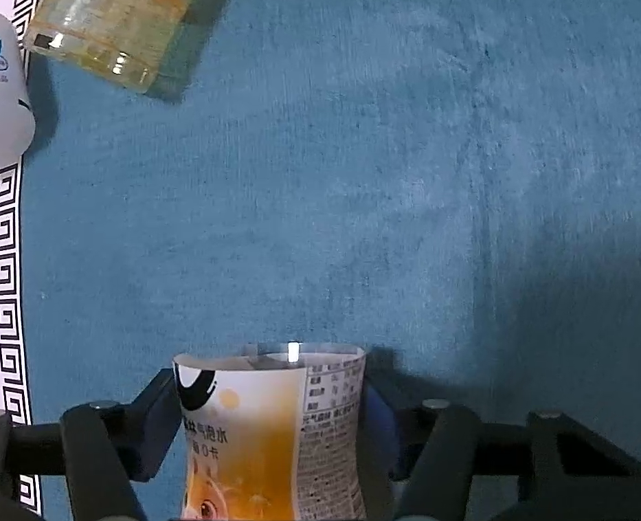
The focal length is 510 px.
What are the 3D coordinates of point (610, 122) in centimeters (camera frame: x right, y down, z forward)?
(9.6, -4.4, 14.5)

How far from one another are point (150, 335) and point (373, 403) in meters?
0.121

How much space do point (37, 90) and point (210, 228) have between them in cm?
14.5

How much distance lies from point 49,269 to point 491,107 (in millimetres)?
214

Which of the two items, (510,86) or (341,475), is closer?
(341,475)

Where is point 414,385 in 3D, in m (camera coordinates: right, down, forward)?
(0.032, 0.042, 0.168)

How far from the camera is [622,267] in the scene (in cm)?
14.4

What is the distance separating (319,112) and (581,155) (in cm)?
9.4

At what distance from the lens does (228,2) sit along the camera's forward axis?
197 millimetres

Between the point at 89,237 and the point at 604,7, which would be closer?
the point at 604,7

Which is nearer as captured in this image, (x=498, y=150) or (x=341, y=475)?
(x=341, y=475)

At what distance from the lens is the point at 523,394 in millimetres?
154

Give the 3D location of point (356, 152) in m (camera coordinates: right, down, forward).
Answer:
(0.013, -0.038, 0.177)

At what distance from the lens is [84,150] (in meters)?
0.224

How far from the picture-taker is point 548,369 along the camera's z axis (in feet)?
0.498

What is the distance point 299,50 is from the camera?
185mm

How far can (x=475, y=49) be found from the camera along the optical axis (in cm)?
16.2

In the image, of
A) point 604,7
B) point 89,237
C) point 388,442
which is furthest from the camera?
point 89,237

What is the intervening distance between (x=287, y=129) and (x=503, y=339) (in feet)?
0.350

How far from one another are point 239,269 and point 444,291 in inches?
3.04

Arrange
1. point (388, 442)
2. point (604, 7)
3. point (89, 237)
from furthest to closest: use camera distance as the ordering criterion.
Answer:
point (89, 237) > point (604, 7) > point (388, 442)

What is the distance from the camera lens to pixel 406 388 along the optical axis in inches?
6.65

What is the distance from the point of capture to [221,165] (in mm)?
196
